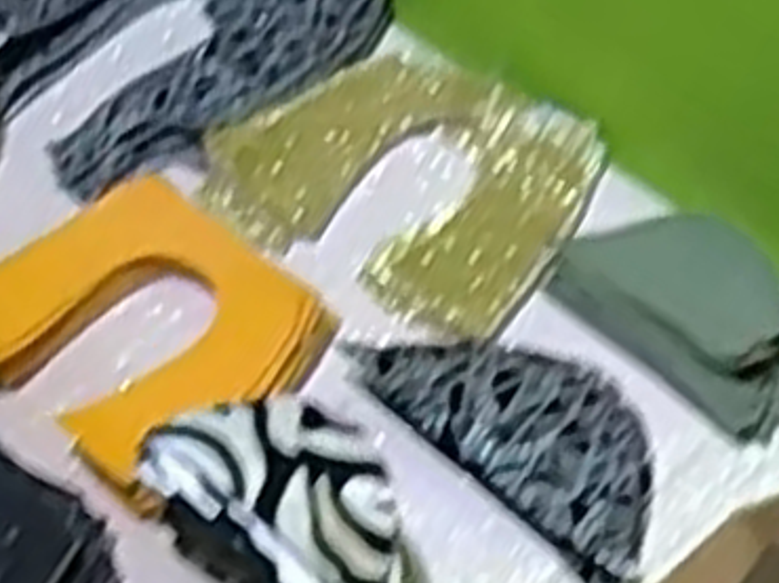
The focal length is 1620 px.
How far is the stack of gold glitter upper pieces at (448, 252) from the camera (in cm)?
75.7
